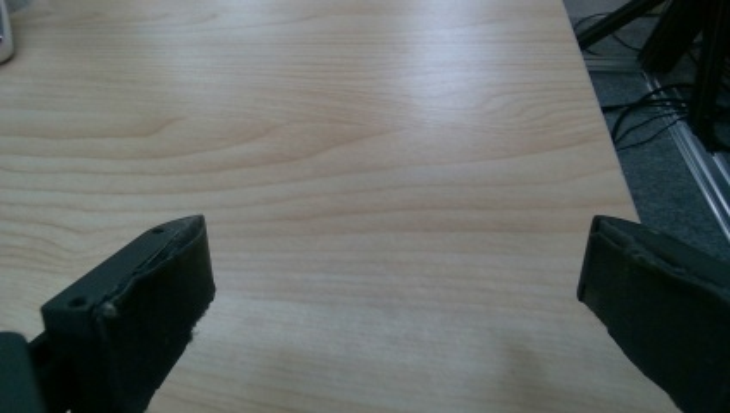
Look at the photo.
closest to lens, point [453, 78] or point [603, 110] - Point [453, 78].
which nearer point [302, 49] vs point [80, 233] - Point [80, 233].
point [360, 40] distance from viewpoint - 21.2 cm.
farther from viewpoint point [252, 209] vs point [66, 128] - Point [66, 128].
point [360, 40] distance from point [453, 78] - 6.1 cm.
